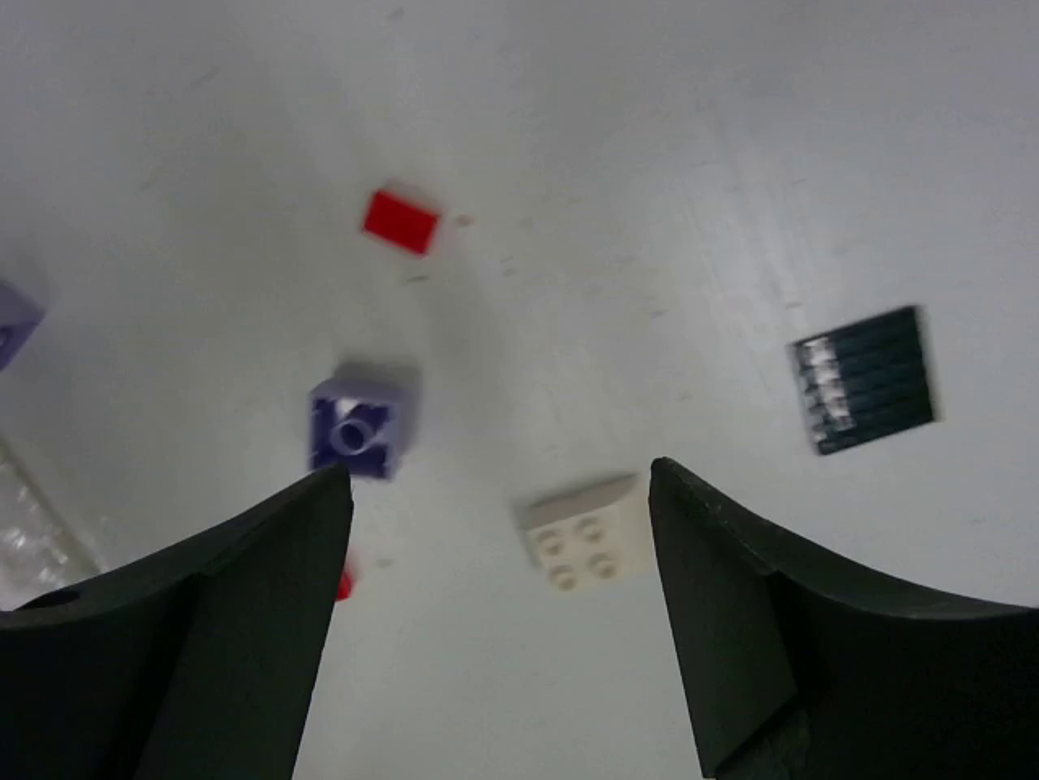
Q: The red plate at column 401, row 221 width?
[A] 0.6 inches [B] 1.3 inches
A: [A]
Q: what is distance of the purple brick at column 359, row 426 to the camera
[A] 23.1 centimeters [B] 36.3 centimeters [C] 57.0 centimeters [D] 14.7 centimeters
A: [A]
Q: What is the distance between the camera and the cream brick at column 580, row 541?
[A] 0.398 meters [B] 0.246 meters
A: [B]
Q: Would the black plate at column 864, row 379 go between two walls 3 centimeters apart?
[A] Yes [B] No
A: [B]
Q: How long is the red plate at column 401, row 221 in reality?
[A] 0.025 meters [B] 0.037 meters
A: [A]
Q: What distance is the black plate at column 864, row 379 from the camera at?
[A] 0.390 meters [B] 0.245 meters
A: [B]
